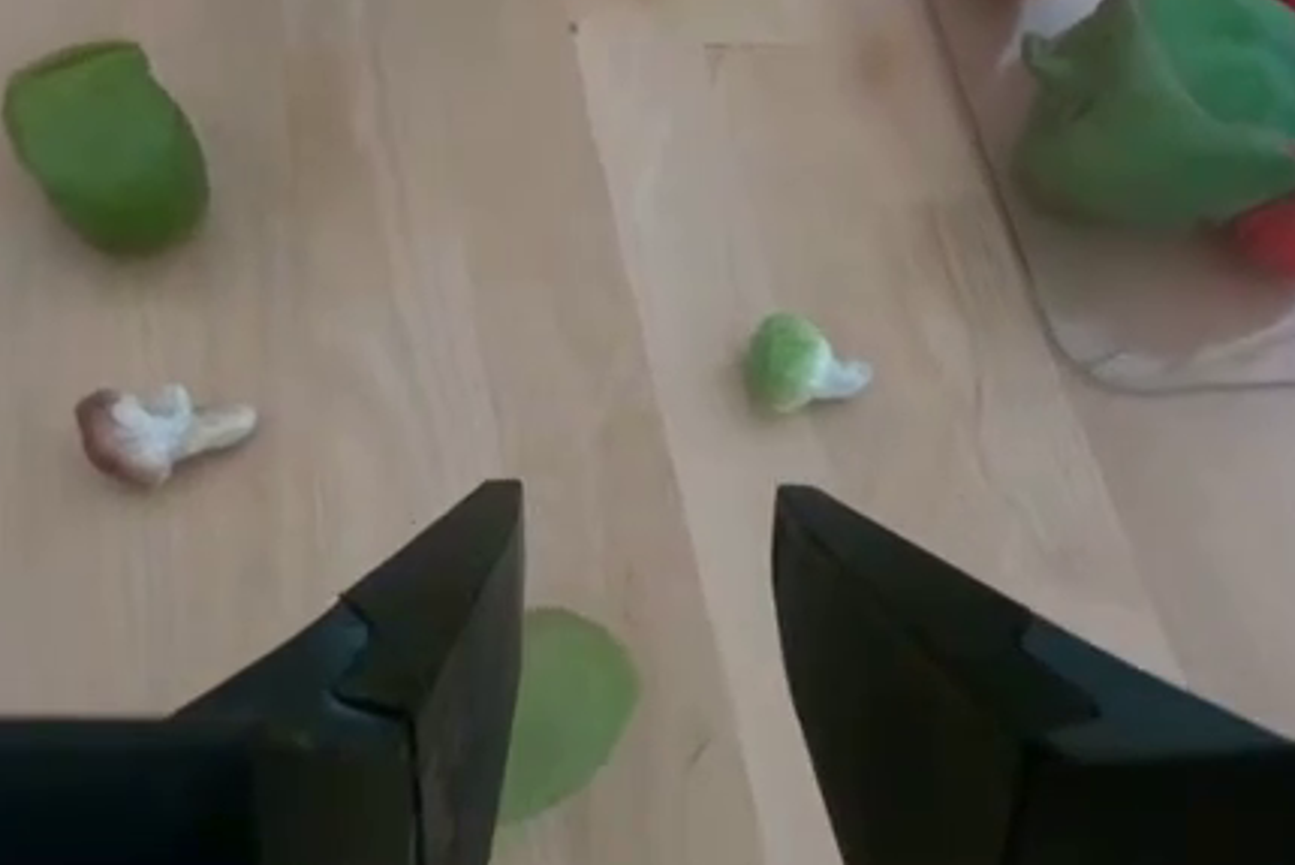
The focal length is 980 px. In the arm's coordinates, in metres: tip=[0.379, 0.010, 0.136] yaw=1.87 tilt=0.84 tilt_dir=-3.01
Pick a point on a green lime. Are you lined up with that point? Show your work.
Green lime: pixel (558, 703)
Where the gripper would land if it went straight down: (505, 693)
Offset right in the image ~ 0.006 m
Offset up in the image ~ -0.006 m
Image right, in the arm's axes = (cos(yaw), sin(yaw)) = (cos(1.87), sin(1.87)) = (-0.295, 0.956)
Image up, in the arm's axes = (-sin(yaw), cos(yaw)) = (-0.956, -0.295)
Move = offset right * image right + offset up * image up = 0.006 * (-0.295, 0.956) + (-0.006) * (-0.956, -0.295) = (0.004, 0.008) m
New position = tip + move = (0.379, 0.010) + (0.004, 0.008) = (0.383, 0.018) m
Distance to move = sqrt(0.004**2 + 0.008**2) = 0.009 m
Lined up (within 0.02 m)? 0.009 < 0.02, so yes
